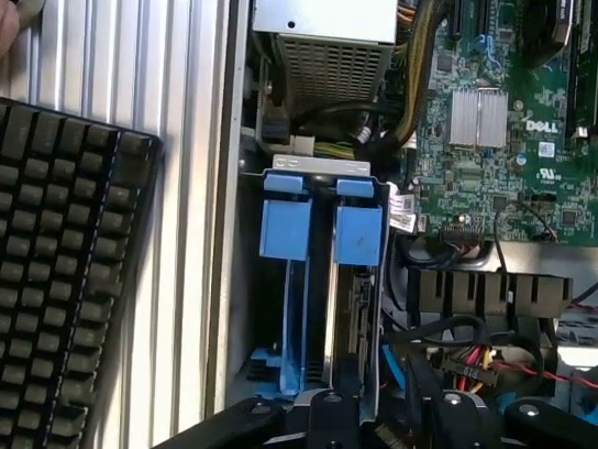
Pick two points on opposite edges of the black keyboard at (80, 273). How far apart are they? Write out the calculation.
Actual size ≈ 23.9 cm
Edge pixels: (80, 119), (80, 437)
Size in pixels = 437 - 119 = 318 px
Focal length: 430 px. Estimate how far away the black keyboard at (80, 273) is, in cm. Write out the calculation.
Distance = focal length · actual size / size in pixels = 430 · 23.9 / 318 = 32.3 cm
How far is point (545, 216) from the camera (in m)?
0.348
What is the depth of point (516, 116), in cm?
34.4
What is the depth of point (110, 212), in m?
0.314
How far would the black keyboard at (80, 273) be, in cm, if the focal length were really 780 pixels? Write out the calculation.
Distance = focal length · actual size / size in pixels = 780 · 23.9 / 318 = 58.6 cm
